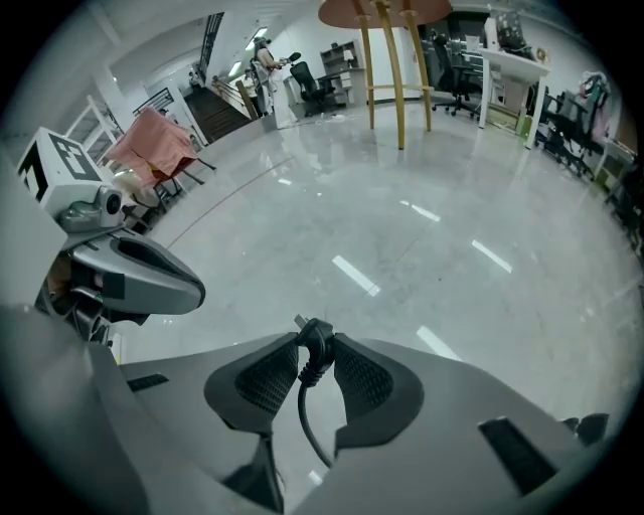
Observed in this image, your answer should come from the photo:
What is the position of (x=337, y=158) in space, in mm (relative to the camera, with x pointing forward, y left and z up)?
(603, -84, 452)

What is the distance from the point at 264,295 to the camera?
0.299 m

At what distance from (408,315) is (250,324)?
281mm

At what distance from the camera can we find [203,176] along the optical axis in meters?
1.478

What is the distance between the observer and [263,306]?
28.5 cm

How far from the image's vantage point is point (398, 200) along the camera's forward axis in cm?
35.4

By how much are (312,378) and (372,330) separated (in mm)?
148

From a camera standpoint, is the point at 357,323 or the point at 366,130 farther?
the point at 366,130

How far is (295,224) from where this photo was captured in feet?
1.308

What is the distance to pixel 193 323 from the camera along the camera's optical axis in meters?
0.303

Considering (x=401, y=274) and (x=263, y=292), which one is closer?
(x=401, y=274)

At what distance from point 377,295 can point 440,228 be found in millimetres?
211

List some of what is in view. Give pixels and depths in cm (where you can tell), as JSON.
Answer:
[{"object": "black cable", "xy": [301, 406]}, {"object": "floor", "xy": [433, 221], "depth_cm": 29.2}]

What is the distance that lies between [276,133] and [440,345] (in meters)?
2.617

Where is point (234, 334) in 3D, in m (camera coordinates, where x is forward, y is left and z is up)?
(0.264, 0.166, -0.148)

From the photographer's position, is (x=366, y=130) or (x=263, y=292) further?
(x=366, y=130)

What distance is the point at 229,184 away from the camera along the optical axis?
0.817 m

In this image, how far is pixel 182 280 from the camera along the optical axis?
0.320 ft
